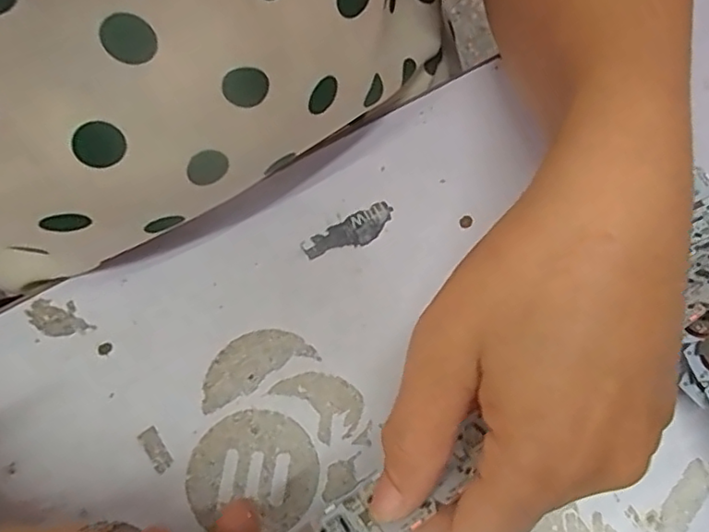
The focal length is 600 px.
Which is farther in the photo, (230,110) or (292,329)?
(292,329)

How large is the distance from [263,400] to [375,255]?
0.274ft

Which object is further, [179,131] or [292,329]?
[292,329]

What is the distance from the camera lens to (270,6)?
0.207 metres

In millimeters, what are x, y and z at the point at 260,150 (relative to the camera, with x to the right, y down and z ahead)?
(-33, -44, 243)

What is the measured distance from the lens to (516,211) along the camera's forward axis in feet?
0.541

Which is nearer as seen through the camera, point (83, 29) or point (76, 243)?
point (83, 29)

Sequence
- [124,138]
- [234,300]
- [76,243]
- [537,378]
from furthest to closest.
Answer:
[234,300] → [76,243] → [124,138] → [537,378]

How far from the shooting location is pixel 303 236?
0.297 metres

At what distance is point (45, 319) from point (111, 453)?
0.071m

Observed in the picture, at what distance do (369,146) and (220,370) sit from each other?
0.130 metres

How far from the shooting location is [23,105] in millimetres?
207

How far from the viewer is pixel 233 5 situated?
202 mm

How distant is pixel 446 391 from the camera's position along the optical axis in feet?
0.540

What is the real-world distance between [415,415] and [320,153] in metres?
0.174

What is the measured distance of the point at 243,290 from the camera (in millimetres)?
293

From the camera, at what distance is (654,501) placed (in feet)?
0.754

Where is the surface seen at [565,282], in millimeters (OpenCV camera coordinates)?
(55, 4, 147)

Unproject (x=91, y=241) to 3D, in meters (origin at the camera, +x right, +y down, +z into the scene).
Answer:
(-0.099, -0.008, 0.258)

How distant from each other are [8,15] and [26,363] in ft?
0.528

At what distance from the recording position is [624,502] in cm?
23.2

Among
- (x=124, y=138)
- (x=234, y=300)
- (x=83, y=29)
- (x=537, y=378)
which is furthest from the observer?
(x=234, y=300)

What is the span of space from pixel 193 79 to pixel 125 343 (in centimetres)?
13.2
